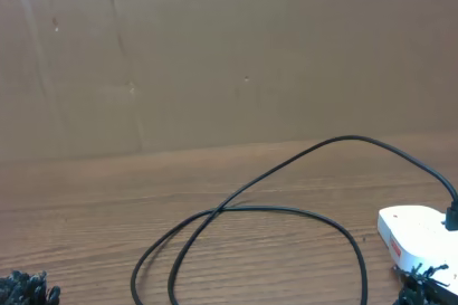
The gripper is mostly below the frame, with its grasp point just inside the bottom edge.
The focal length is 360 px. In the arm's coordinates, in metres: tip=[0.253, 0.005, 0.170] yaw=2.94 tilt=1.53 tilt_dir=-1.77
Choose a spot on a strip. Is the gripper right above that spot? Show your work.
Strip: at (429, 238)
Where the gripper would land: below the image
Gap right in the image: about 0.153 m
Gap up in the image: about 0.166 m
Image right, in the arm's axes = (cos(yaw), sin(yaw)) = (cos(2.94), sin(2.94)) = (-0.980, 0.200)
Image up, in the arm's axes = (-sin(yaw), cos(yaw)) = (-0.200, -0.980)
Move = gap right * image right + gap up * image up = 0.153 * (-0.980, 0.200) + 0.166 * (-0.200, -0.980) = (-0.183, -0.132) m
New position = tip + move = (0.253, 0.005) + (-0.183, -0.132) = (0.070, -0.127) m
Length of the move = sqrt((-0.183)^2 + (-0.132)^2) = 0.226 m
Lined up (within 0.02 m)? 0.226 >= 0.02, so no
